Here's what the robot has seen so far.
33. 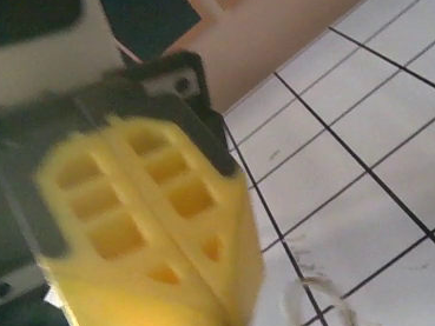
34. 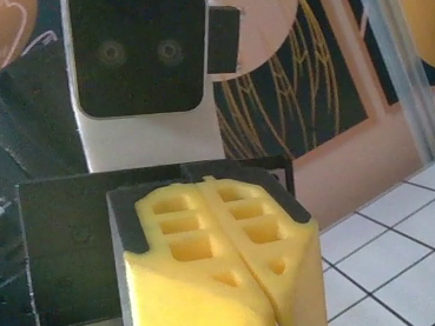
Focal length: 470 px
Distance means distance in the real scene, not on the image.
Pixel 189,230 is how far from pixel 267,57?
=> Approximately 25.6 inches.
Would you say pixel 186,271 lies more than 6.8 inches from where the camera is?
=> No.
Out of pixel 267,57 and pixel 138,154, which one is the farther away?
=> Pixel 267,57.
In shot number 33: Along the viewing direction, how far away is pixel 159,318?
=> Approximately 3.7 inches.
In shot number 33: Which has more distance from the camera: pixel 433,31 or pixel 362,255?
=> Pixel 433,31.
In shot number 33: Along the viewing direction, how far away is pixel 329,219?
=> Approximately 15.7 inches.
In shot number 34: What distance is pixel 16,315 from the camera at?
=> Approximately 9.6 inches.
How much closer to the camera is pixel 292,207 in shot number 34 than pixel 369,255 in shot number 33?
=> 8.3 inches.
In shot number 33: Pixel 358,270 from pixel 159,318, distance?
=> Approximately 10.9 inches.
